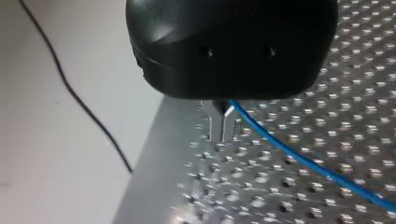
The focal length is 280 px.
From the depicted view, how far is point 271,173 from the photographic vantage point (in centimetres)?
23.1

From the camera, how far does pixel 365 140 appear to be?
231 mm

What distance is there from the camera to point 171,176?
0.810ft

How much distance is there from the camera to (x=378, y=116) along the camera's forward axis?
24.1 cm

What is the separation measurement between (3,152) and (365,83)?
37.5 centimetres

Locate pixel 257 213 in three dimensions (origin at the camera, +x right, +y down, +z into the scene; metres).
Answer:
(0.043, 0.070, 0.216)

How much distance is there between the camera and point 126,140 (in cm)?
28.2

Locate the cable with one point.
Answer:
(299, 156)

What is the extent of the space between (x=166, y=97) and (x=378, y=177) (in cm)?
20.1

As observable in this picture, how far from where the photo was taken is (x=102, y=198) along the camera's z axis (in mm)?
254

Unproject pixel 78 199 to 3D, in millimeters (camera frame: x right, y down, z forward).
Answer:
(-111, 72, 258)

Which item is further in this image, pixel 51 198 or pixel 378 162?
pixel 51 198

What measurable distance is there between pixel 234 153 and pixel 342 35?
0.579ft

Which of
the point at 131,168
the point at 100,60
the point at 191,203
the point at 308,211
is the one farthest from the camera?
the point at 100,60

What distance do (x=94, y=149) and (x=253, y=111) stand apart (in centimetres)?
16.2

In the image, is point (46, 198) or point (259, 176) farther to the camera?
point (46, 198)

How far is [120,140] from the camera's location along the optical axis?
0.931ft

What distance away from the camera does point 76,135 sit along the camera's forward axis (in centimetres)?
30.1
